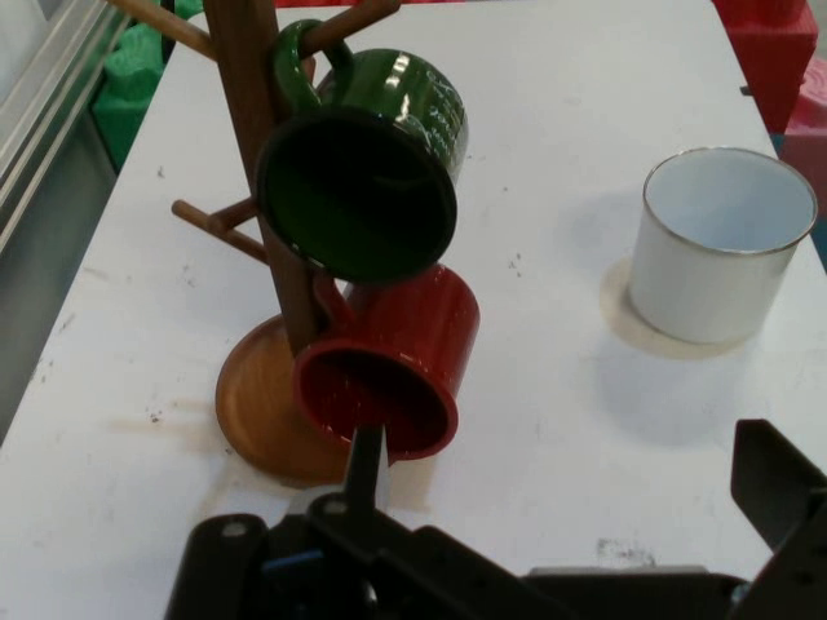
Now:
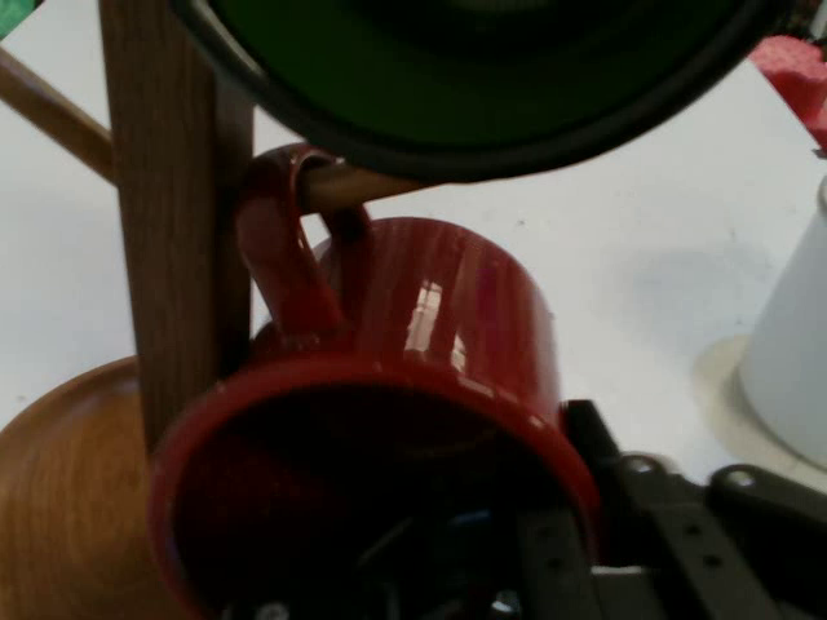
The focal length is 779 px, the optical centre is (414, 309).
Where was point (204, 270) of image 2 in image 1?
[308, 296]
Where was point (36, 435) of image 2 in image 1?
[242, 359]
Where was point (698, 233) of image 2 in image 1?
[631, 179]
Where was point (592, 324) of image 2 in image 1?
[544, 259]
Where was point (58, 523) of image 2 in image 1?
[260, 399]
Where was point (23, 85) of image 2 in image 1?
[230, 234]
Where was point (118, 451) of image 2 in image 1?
[280, 363]
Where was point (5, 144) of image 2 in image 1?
[180, 177]
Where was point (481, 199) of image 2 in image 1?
[481, 173]
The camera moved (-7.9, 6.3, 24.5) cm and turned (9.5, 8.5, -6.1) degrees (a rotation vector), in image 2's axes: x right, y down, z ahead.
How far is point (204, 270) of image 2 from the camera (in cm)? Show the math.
Same point in image 1: (308, 296)
Lens distortion: small
Corrected for the turn = (308, 296) rotated by (-9.5, -8.5, 6.1) degrees = (180, 410)
Shift in y = 410 - 270 = 140 px
Pixels from centre = 410 - 309 = 101 px
Depth = (focal length * move down - pixels from centre * move ahead) / shift = (779 * 6.3 - 101 * 24.5) / 140 = (4907.7 - 2474.5) / 140 = 2433.2 / 140 = 17.4 cm
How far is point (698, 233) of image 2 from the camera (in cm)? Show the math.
Same point in image 1: (631, 179)
Lens distortion: small
Corrected for the turn = (631, 179) rotated by (-9.5, -8.5, 6.1) degrees = (514, 328)
Shift in x = 514 - 698 = -184 px
Pixels from centre = 514 - 414 = 100 px
Depth = (focal length * move right - pixels from centre * move ahead) / shift = (779 * (-7.9) - 100 * 24.5) / (-184) = (-6154.1 - 2450) / (-184) = -8604.1 / (-184) = 46.8 cm
